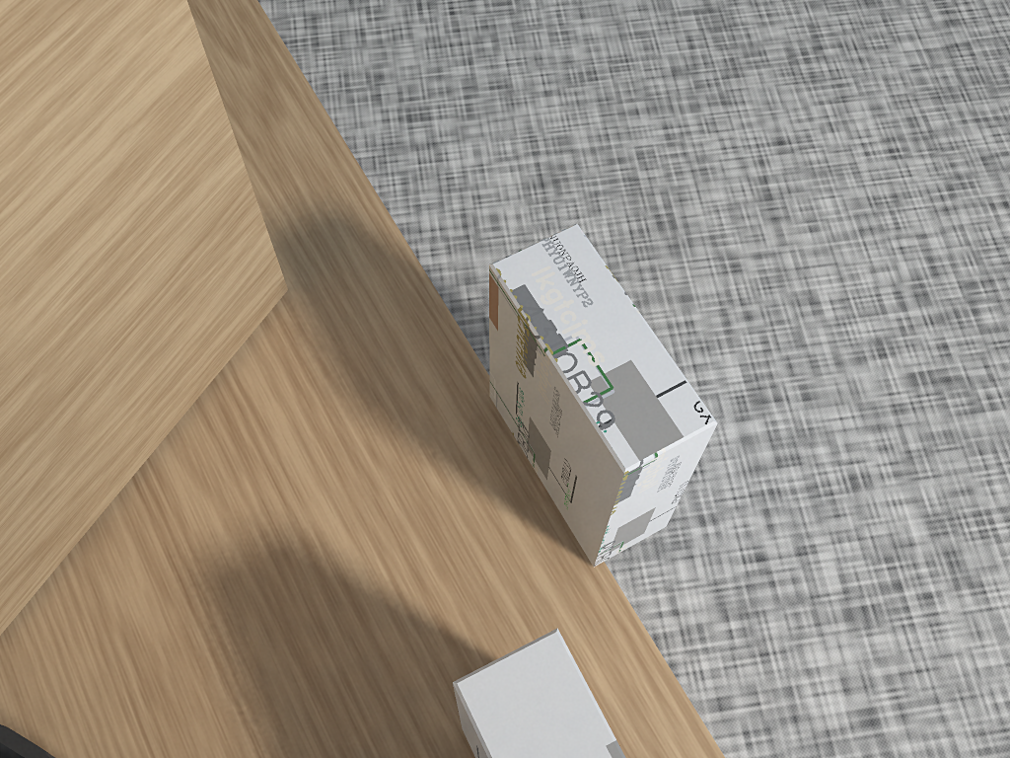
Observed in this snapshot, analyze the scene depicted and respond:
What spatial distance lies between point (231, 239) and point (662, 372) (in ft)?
0.48

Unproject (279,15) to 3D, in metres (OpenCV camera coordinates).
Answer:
(-0.097, -0.156, 0.443)

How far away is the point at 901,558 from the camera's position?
342mm

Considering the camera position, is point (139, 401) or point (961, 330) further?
point (961, 330)

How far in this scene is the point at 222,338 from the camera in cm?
35.3

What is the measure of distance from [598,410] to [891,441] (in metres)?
0.15

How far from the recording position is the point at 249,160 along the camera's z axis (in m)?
0.41

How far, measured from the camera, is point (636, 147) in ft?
1.36

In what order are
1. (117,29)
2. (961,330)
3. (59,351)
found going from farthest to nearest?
1. (961,330)
2. (59,351)
3. (117,29)

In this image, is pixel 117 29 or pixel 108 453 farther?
pixel 108 453

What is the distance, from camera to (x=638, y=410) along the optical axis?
265 millimetres

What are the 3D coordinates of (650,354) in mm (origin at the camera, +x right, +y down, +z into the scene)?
(38, -6, 272)

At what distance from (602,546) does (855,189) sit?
189 mm

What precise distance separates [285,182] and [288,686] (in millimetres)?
191

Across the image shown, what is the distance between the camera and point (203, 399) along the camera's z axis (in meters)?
0.36

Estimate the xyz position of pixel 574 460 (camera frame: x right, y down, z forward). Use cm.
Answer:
(2.0, 2.3, 29.7)

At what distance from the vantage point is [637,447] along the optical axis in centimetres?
26.0

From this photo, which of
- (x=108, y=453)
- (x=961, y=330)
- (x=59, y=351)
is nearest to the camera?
(x=59, y=351)

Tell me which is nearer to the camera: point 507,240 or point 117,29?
point 117,29

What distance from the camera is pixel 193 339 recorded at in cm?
33.6

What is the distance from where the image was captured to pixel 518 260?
0.28m
